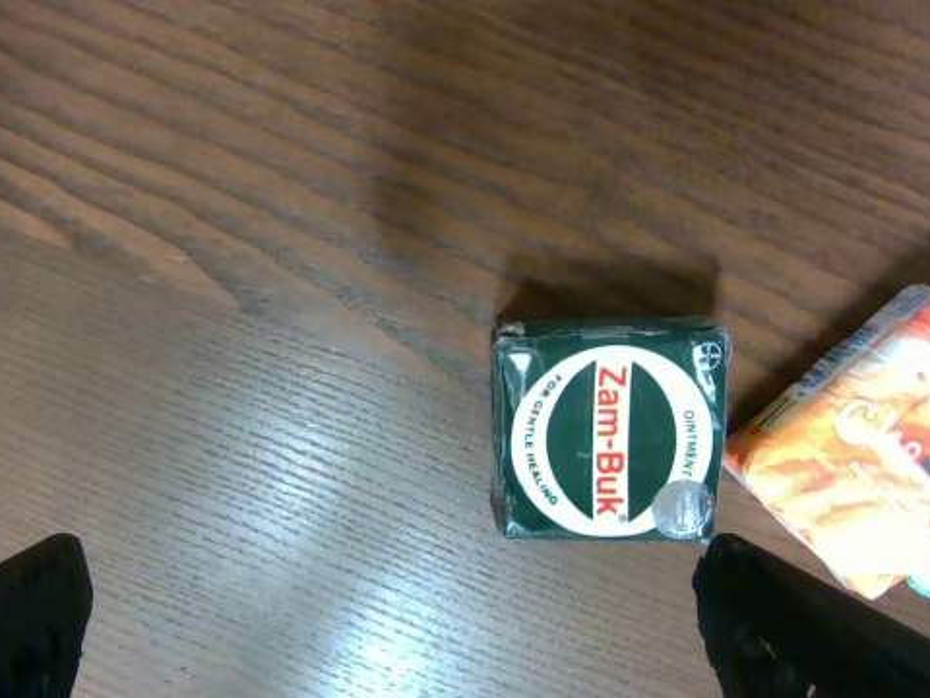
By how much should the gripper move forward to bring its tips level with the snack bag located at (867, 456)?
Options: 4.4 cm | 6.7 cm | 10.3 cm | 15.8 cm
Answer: 6.7 cm
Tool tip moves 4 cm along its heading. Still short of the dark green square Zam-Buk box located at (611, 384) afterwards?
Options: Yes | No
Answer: Yes
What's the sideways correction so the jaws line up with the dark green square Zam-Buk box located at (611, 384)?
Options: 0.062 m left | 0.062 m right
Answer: 0.062 m right
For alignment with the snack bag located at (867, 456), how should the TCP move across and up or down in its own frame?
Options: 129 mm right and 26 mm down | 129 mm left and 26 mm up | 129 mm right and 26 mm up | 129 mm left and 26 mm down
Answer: 129 mm right and 26 mm down
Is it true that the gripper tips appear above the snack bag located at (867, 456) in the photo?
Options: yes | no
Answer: no
